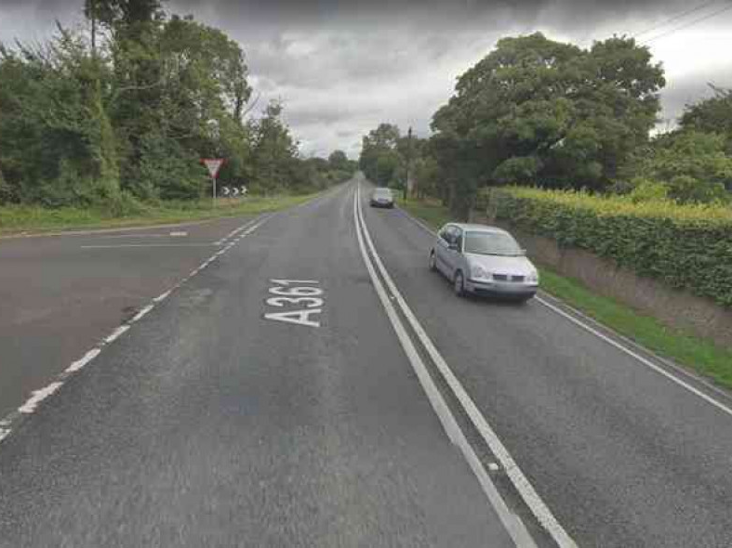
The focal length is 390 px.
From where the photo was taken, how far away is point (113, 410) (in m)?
3.84

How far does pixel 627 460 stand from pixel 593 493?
0.78 m

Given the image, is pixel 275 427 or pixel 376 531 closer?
pixel 376 531

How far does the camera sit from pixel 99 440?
3.38m

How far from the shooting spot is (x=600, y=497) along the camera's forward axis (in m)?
3.27

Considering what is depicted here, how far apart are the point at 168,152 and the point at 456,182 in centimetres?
1947

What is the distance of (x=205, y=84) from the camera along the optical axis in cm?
2605

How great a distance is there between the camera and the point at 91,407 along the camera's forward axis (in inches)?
152

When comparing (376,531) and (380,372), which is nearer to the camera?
(376,531)

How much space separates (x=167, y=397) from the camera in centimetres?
415

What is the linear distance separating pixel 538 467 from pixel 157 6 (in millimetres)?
32932

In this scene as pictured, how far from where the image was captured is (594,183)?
820 inches

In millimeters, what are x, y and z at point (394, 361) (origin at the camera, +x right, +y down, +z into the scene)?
(388, 1226, 5456)

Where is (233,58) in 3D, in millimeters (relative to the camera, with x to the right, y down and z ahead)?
(-13897, -22517, 40128)

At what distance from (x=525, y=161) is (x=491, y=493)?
18991 millimetres

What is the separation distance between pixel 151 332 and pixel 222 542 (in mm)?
4217

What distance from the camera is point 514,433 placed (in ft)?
13.3

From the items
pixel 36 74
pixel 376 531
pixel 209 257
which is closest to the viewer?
pixel 376 531

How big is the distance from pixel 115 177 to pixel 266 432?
2321 centimetres

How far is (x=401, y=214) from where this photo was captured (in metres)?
30.3

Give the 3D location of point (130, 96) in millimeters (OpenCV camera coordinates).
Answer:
(-15369, -11596, 24639)

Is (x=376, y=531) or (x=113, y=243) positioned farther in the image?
(x=113, y=243)

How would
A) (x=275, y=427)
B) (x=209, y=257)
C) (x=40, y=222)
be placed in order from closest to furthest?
(x=275, y=427) → (x=209, y=257) → (x=40, y=222)
